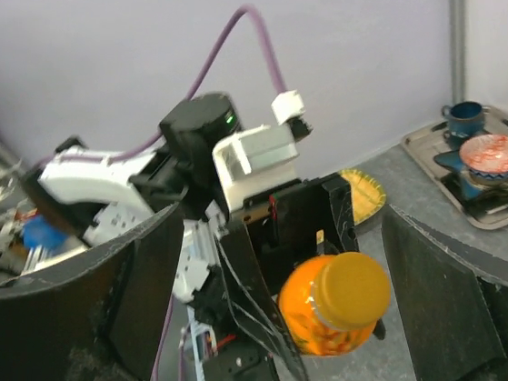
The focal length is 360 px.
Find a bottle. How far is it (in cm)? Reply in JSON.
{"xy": [334, 298], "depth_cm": 18.5}
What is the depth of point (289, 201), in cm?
26.7
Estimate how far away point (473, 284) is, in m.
0.08
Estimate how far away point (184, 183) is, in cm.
35.3
